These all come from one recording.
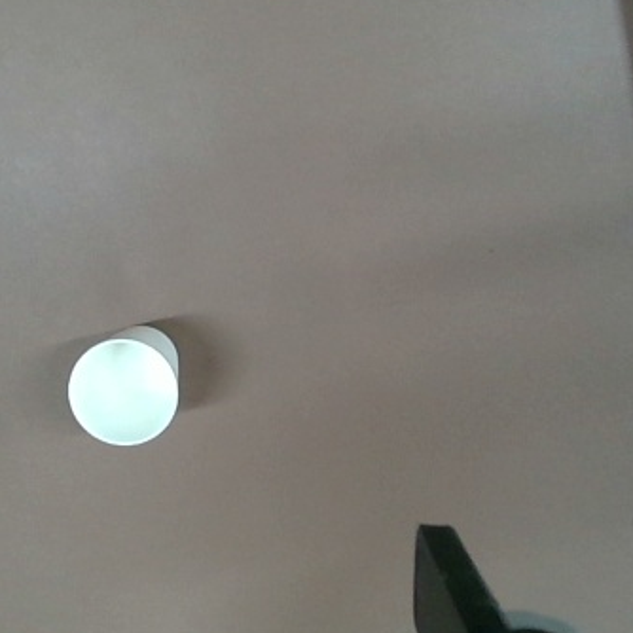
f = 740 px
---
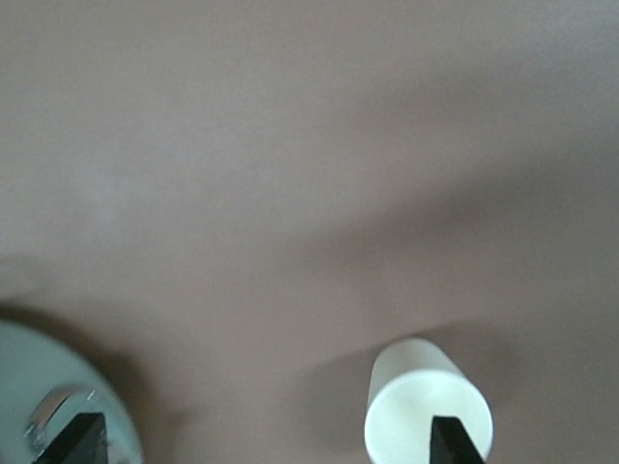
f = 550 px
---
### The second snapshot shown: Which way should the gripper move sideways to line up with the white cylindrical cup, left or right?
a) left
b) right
b

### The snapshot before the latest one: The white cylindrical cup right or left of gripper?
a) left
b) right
a

